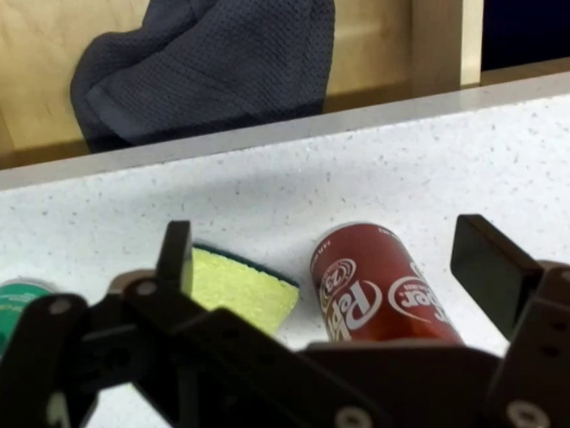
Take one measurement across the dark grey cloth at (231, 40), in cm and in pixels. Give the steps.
Real size ≈ 19.8 cm
Opposite edges: (76, 67), (333, 23)
Size in the image = √((333 − 76)² + (67 − 23)²) = 261 px
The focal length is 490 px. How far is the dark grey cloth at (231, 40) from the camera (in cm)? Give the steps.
Depth = focal length × real size / size in the image = 490 × 19.8 / 261 = 37.2 cm
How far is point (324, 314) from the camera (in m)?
0.270
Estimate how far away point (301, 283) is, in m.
0.306
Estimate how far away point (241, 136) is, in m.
0.280
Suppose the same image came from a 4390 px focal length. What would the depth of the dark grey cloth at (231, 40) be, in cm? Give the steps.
Depth = focal length × real size / size in the image = 4390 × 19.8 / 261 = 333.0 cm
